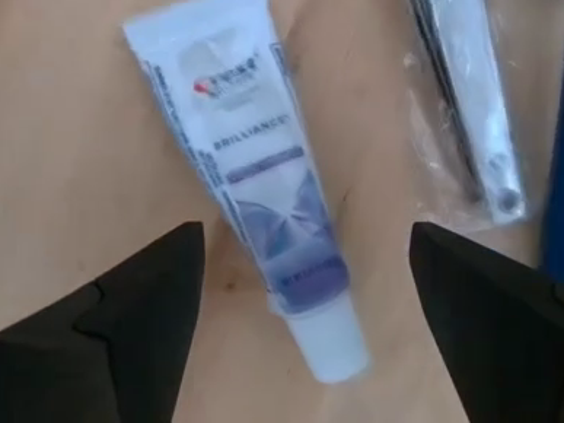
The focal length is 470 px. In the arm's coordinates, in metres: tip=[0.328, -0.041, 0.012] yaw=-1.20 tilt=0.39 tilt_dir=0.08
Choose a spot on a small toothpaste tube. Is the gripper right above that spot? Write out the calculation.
Small toothpaste tube: pixel (203, 43)
Spot straight below the gripper: (308, 244)
Gap right in the picture ≈ -0.025 m
Gap up in the picture ≈ 0.048 m
Picture right, in the arm's axes = (cos(yaw), sin(yaw)) = (cos(-1.20), sin(-1.20)) = (0.362, -0.932)
Picture up, in the arm's axes = (-sin(yaw), cos(yaw)) = (0.932, 0.362)
Move = gap right × picture right + gap up × picture up = -0.025 × (0.362, -0.932) + 0.048 × (0.932, 0.362) = (0.036, 0.041) m
New position = tip + move = (0.328, -0.041) + (0.036, 0.041) = (0.364, 0.000) m
Distance to move = √(0.036² + 0.041²) = 0.055 m
Lined up (within 0.02 m)? 0.055 ≥ 0.02, so no
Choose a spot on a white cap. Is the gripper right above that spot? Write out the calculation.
White cap: pixel (327, 327)
Spot straight below the gripper: (308, 244)
Gap right in the picture ≈ 0.006 m
Gap up in the picture ≈ -0.023 m
Picture right, in the arm's axes = (cos(yaw), sin(yaw)) = (cos(-1.20), sin(-1.20)) = (0.362, -0.932)
Picture up, in the arm's axes = (-sin(yaw), cos(yaw)) = (0.932, 0.362)
Move = gap right × picture right + gap up × picture up = 0.006 × (0.362, -0.932) + (-0.023) × (0.932, 0.362) = (-0.019, -0.014) m
New position = tip + move = (0.328, -0.041) + (-0.019, -0.014) = (0.309, -0.055) m
Distance to move = √((-0.019)² + (-0.014)²) = 0.024 m
Lined up (within 0.02 m)? 0.024 ≥ 0.02, so no
